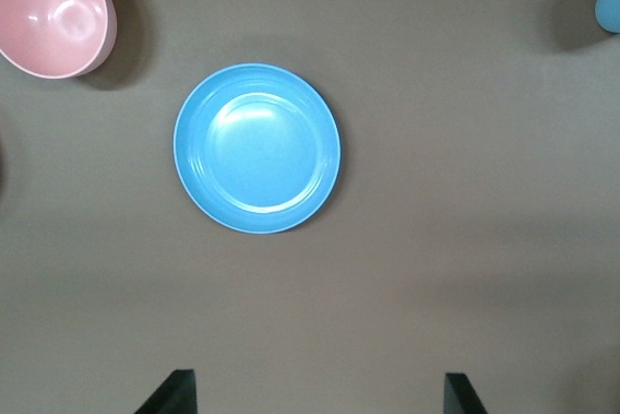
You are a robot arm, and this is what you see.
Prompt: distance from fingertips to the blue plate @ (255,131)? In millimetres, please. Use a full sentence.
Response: From the fingertips, the distance to the blue plate @ (255,131) comes to 409 mm.

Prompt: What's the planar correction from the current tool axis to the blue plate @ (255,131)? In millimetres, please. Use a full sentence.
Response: To line the gripper up with the blue plate @ (255,131) in its own frame, it should move 103 mm left and 137 mm up.

